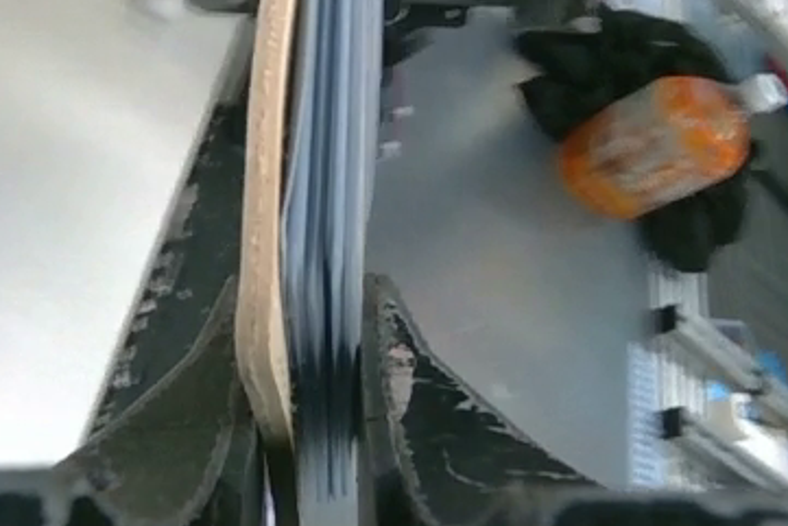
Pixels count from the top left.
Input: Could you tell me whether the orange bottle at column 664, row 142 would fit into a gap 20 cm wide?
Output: yes
